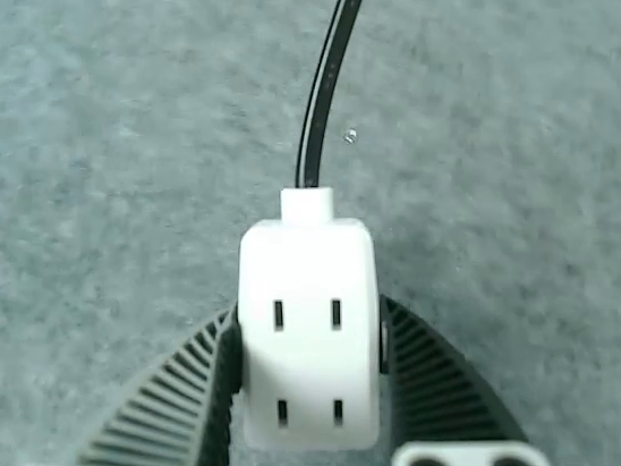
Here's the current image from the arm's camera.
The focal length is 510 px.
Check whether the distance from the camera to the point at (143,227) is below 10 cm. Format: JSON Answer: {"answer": false}
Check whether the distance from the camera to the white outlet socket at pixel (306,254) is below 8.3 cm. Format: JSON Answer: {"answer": false}
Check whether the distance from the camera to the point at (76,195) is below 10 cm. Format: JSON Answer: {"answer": false}
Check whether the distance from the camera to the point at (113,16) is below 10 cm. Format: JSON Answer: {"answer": false}
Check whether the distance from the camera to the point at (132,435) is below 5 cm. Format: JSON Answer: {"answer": false}
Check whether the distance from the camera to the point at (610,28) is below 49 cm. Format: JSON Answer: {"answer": true}
